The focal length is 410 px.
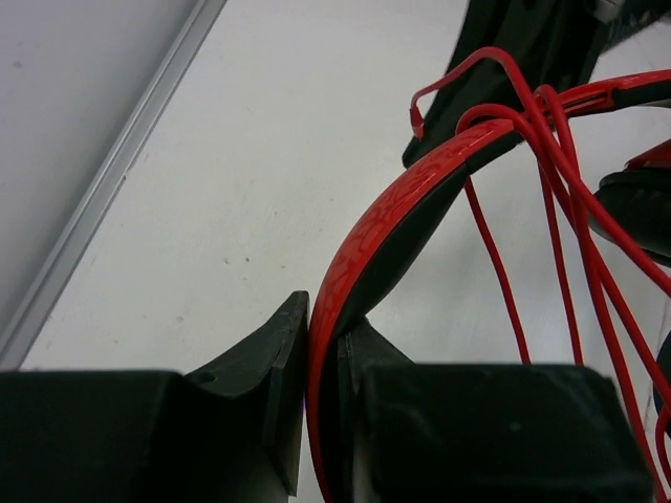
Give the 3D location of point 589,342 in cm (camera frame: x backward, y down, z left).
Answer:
(-46.7, 9.8, -28.9)

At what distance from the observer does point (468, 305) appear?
0.485 m

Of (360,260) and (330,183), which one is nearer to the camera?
(360,260)

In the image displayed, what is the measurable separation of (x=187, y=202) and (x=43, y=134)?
188mm

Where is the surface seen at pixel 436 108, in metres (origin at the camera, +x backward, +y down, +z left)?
(-0.244, -0.089, -0.059)

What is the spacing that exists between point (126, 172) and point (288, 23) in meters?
0.326

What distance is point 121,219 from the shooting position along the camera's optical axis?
0.540 metres

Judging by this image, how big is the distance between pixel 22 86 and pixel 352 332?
0.552 meters

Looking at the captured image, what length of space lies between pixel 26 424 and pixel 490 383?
0.121ft

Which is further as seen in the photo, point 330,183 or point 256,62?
point 256,62

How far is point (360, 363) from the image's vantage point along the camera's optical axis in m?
0.083

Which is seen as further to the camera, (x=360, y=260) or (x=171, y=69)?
(x=171, y=69)

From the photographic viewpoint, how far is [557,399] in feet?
0.105

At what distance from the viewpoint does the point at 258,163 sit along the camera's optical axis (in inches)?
21.74

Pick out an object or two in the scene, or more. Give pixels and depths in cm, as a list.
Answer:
- black-and-red headband (389, 219): 10.1 cm

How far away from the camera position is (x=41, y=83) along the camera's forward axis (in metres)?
0.478

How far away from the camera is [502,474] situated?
0.029 meters

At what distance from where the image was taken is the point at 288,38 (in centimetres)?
60.8
